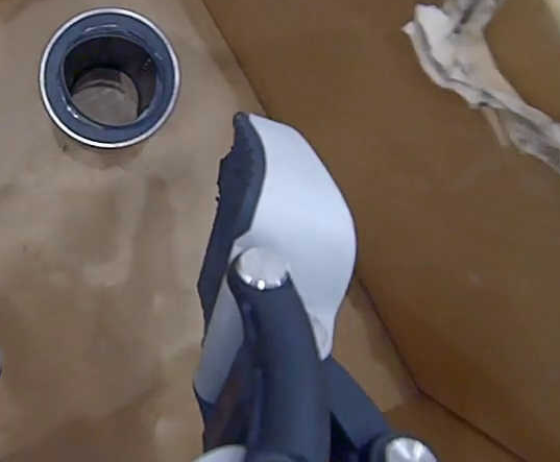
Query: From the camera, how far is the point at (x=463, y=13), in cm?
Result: 12.1 centimeters
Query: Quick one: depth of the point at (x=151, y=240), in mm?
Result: 243 millimeters
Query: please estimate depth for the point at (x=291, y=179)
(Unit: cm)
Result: 10.3 centimeters
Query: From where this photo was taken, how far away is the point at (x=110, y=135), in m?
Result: 0.165 meters
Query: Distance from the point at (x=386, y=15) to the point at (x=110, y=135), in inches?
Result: 3.7 inches
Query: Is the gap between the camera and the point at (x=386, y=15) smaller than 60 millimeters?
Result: No
